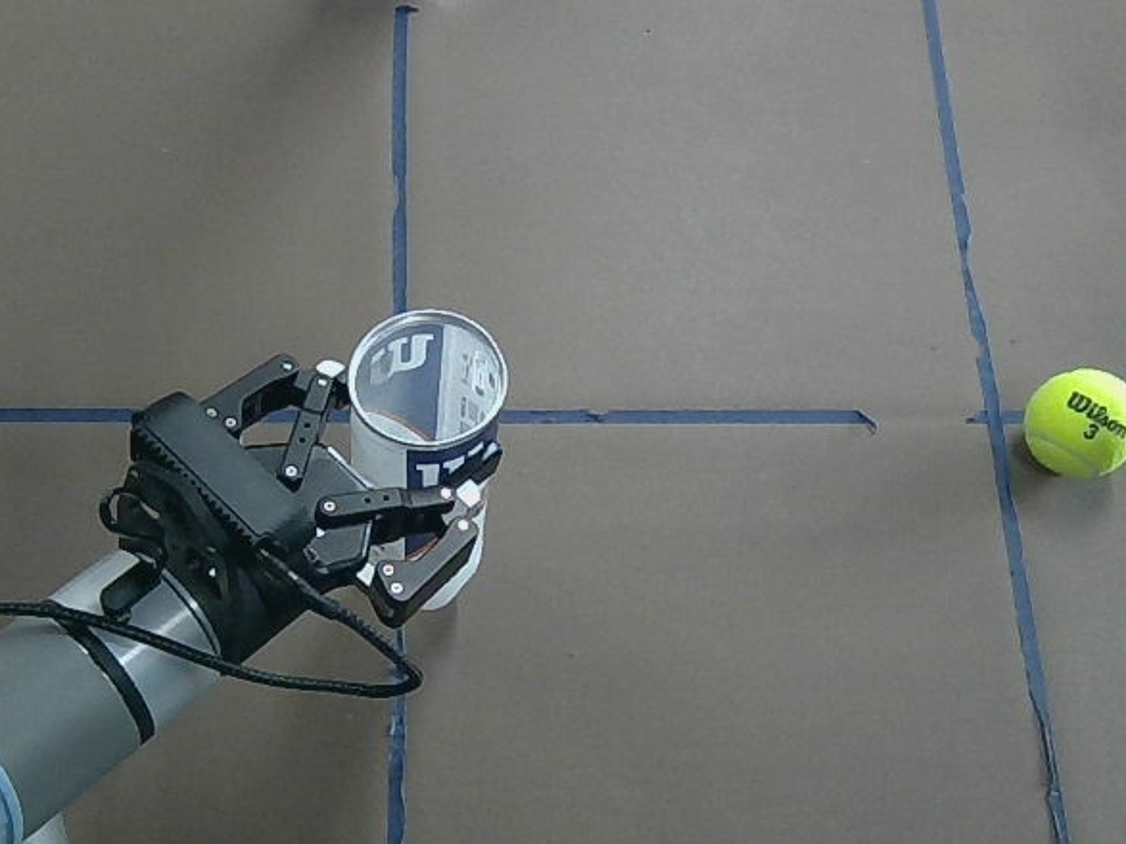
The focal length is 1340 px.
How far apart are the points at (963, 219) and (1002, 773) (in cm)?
40.0
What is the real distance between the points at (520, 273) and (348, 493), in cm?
37.2
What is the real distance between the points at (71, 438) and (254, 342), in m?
0.139
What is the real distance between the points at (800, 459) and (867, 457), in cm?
4.5
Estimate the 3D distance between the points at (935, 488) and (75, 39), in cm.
70.5
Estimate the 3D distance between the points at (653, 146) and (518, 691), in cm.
42.4
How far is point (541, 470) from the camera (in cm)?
88.5
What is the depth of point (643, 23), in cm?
101.7
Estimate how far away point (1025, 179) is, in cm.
97.2
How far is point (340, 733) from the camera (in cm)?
82.1
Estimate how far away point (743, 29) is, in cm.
101.7
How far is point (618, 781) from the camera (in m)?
0.813
